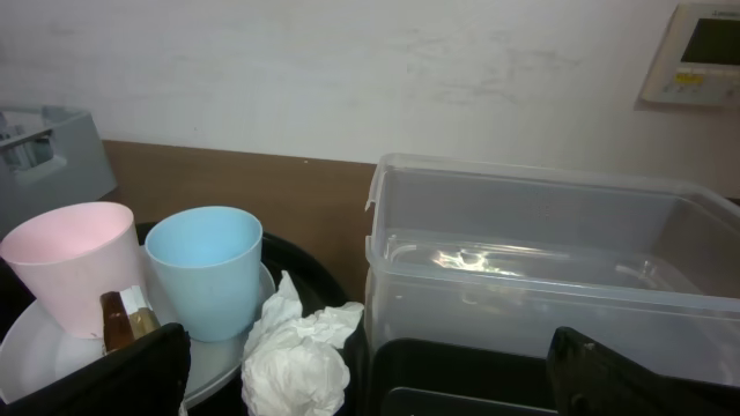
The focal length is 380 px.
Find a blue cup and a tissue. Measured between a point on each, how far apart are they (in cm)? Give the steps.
Blue cup: pixel (204, 244), depth ≈ 29.1 cm
Tissue: pixel (294, 369), depth ≈ 22.5 cm
Offset in the image plane ≈ 10.8 cm
Depth offset = 29.1 − 22.5 = 6.6 cm
Distance = √(offset in the image plane² + depth offset²) = √(10.8² + 6.6²) = 12.7 cm
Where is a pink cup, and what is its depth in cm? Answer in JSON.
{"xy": [65, 260], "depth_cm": 23.2}
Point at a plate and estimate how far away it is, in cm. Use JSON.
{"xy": [42, 354], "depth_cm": 26.3}
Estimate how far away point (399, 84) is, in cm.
56.2
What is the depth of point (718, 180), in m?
0.59
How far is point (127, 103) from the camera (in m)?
0.61
